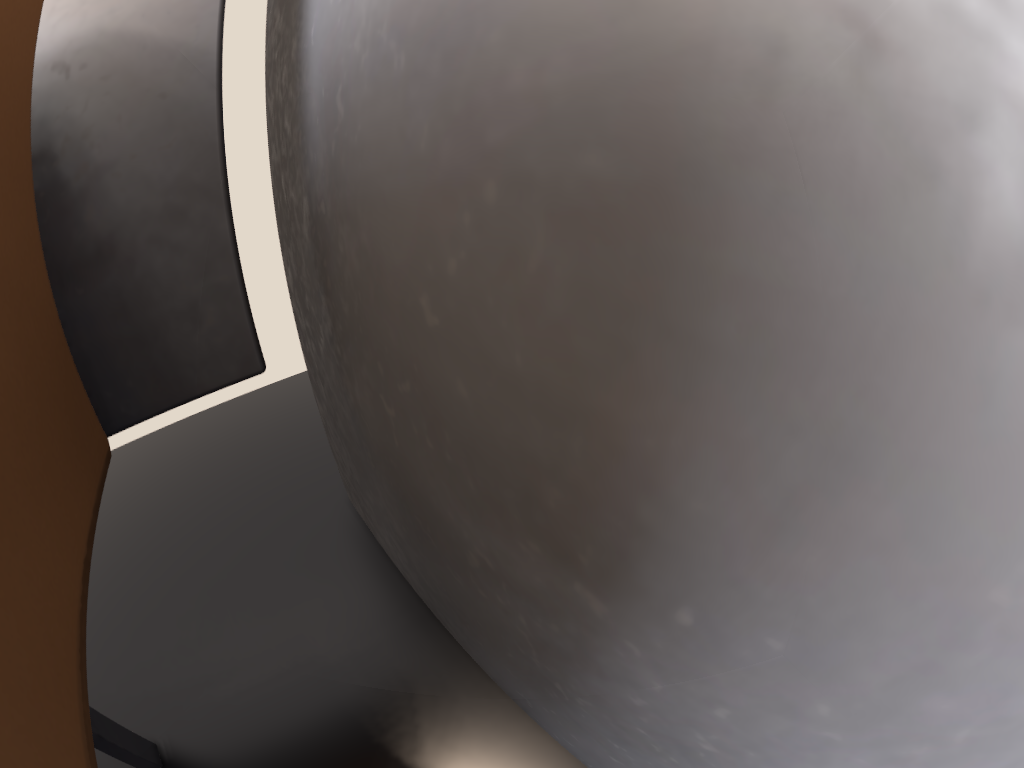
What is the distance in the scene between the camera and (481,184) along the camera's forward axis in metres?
0.228

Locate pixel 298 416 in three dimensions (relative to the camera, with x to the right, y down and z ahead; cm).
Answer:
(-102.0, 15.5, 172.7)

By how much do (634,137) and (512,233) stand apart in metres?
0.097

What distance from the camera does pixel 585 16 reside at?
129mm

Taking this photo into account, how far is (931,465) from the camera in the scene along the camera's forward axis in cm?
8.7

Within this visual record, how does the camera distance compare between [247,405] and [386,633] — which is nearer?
[386,633]

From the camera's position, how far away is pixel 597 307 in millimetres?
196

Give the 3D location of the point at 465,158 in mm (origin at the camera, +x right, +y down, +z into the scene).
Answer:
(-30, -146, 230)

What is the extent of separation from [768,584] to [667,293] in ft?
0.517

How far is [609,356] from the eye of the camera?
0.201 m

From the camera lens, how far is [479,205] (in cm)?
23.7

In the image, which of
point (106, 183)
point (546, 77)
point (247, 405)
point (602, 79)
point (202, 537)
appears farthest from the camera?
point (247, 405)

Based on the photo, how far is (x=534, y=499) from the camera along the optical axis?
307mm

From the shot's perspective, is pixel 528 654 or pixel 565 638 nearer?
pixel 565 638

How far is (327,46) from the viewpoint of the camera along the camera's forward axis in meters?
0.333

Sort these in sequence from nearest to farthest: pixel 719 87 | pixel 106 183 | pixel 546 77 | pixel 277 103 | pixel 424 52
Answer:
pixel 719 87 → pixel 546 77 → pixel 424 52 → pixel 106 183 → pixel 277 103

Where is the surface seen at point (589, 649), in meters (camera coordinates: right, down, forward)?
(0.076, 0.261, 0.330)

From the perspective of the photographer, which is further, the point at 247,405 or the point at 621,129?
the point at 247,405

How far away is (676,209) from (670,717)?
411 millimetres

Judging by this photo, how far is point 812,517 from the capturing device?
0.135 metres

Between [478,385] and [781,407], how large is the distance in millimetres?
221

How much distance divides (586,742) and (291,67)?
1229 mm

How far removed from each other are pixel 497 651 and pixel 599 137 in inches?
28.21
